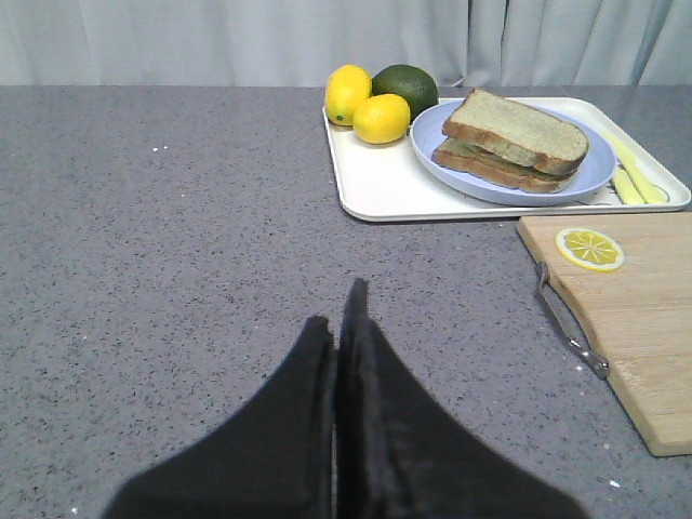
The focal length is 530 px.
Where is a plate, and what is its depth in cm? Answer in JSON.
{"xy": [597, 168], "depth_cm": 58.3}
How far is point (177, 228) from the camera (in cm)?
50.0
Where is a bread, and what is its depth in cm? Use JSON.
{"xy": [530, 137], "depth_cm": 55.4}
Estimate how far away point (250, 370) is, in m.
0.377
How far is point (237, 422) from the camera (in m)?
0.076
